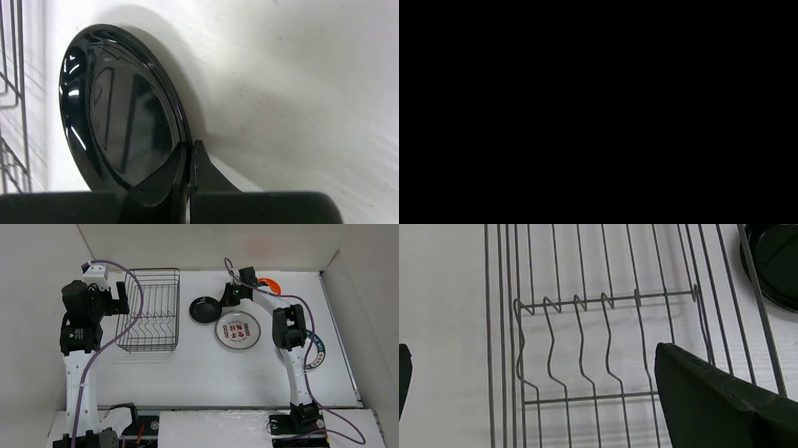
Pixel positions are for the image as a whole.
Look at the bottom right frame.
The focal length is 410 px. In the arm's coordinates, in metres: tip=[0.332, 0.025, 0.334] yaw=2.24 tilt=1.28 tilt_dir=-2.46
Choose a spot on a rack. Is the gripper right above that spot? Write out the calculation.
Rack: at (616, 311)
Going straight down, the gripper lands at: (555, 434)
Error right in the picture ≈ 0.074 m
Error up in the picture ≈ 0.138 m
Picture right, in the arm's axes = (cos(yaw), sin(yaw)) = (cos(2.24), sin(2.24)) = (-0.620, 0.784)
Picture up, in the arm's axes = (-sin(yaw), cos(yaw)) = (-0.784, -0.620)
Move = error right · picture right + error up · picture up = 0.074 · (-0.620, 0.784) + 0.138 · (-0.784, -0.620) = (-0.154, -0.028) m
New position = tip + move = (0.332, 0.025) + (-0.154, -0.028) = (0.178, -0.003) m
Length of the move = √((-0.154)² + (-0.028)²) = 0.157 m
Lined up (within 0.02 m)? 0.157 ≥ 0.02, so no
